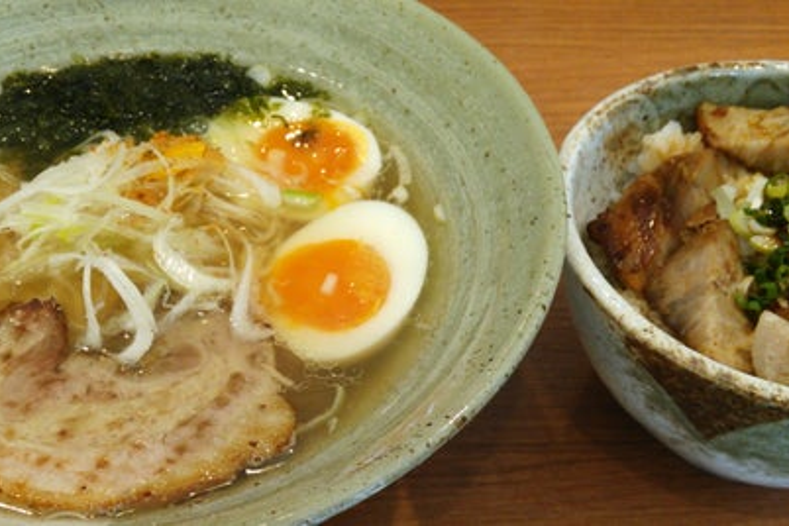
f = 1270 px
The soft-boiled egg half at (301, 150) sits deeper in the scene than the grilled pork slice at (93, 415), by 8.8 cm.
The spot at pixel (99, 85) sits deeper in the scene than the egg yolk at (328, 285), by 5.4 cm.
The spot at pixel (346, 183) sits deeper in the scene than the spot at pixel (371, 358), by 5.1 cm.
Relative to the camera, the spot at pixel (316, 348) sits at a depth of 34.2 cm.
